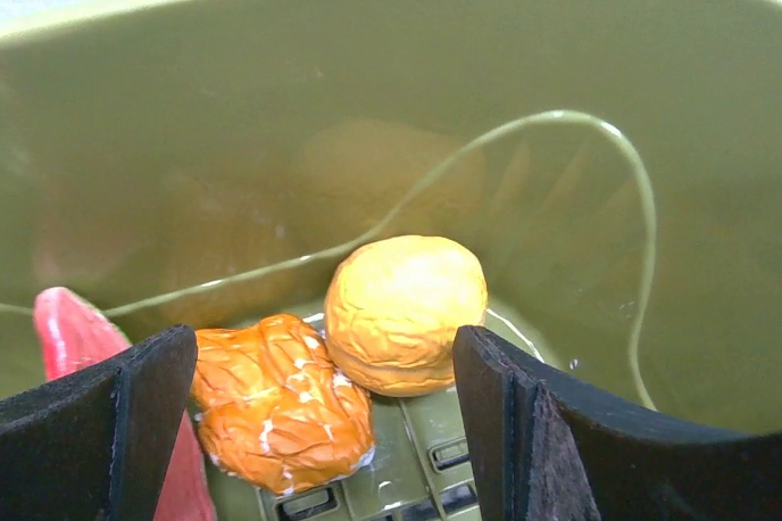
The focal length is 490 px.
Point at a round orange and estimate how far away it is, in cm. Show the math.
Pixel: (406, 313)
Edges: (324, 315), (485, 315)
Size in pixels = 485 − 324 = 161 px
Physical size ≈ 5.6 cm
Distance = focal length × physical size / size in pixels = 490 × 5.6 / 161 = 17.0 cm
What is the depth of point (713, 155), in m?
0.116
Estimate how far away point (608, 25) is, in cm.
11.0
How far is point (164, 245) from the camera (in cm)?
15.4
